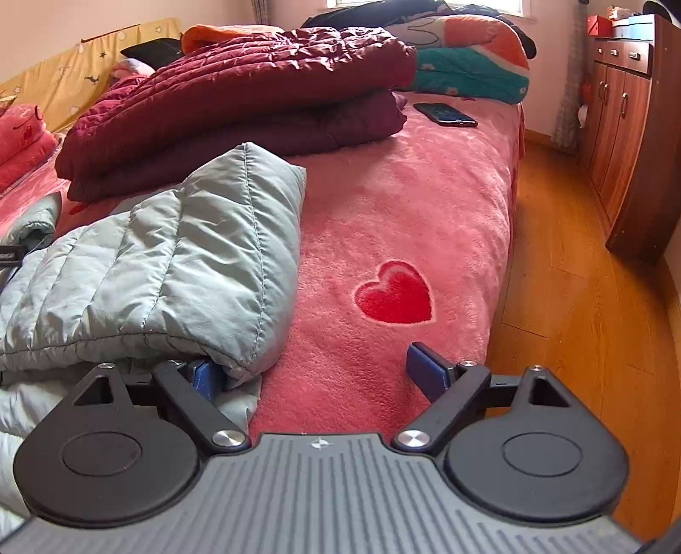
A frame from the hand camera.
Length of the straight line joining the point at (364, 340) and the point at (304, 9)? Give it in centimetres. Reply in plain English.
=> distance from the point at (364, 340) to the point at (304, 9) is roughly 251.3 cm
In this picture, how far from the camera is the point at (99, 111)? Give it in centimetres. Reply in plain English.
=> From where the picture was taken, the point at (99, 111) is about 32.3 cm away.
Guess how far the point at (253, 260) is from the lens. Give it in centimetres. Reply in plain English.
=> The camera is separated from the point at (253, 260) by 14.3 cm.
